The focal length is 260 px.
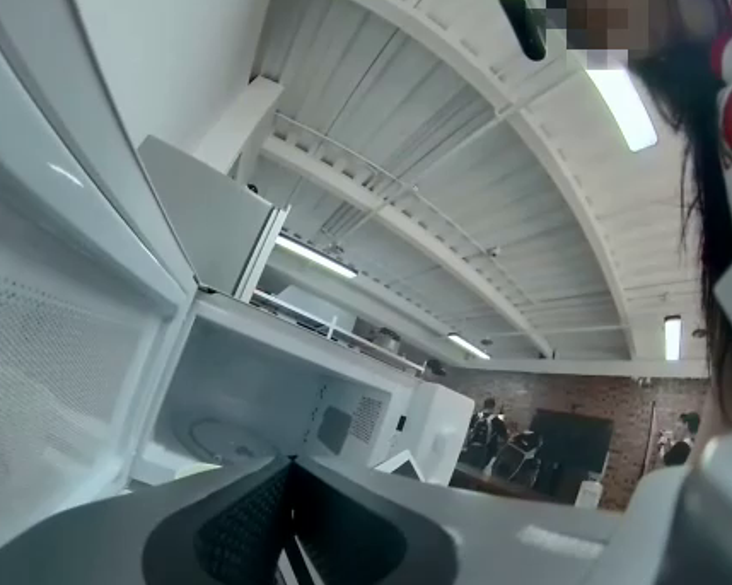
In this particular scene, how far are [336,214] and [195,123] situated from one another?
6.165 feet

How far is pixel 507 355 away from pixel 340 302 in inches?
113.61

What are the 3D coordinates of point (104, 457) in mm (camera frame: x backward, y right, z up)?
(-107, -198, -125)

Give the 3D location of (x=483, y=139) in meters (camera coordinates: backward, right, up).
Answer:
(-1.713, 0.844, 1.069)

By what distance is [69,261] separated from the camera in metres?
0.053

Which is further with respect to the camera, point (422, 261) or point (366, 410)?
point (422, 261)

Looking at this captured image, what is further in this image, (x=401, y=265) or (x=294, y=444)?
(x=401, y=265)

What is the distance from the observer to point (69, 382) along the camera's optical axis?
0.063 m

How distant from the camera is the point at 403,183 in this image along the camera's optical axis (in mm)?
2274

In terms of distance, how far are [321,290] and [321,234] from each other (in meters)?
0.780

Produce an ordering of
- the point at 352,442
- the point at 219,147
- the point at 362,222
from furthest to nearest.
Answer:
the point at 362,222 > the point at 219,147 > the point at 352,442

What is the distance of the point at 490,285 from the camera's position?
3.049 metres

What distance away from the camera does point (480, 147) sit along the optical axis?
178.1cm

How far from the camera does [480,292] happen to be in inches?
117.59

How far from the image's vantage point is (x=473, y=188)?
2109mm

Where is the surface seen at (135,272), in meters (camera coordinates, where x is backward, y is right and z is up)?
(-0.091, -0.105, 0.014)

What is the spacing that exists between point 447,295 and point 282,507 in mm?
3649

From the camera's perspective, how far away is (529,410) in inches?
123.61

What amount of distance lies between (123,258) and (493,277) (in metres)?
3.283

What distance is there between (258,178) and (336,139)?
1011 mm

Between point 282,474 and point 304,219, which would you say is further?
point 304,219

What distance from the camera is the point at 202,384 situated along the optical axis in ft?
1.384

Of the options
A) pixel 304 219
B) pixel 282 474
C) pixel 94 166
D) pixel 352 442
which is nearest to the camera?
pixel 94 166
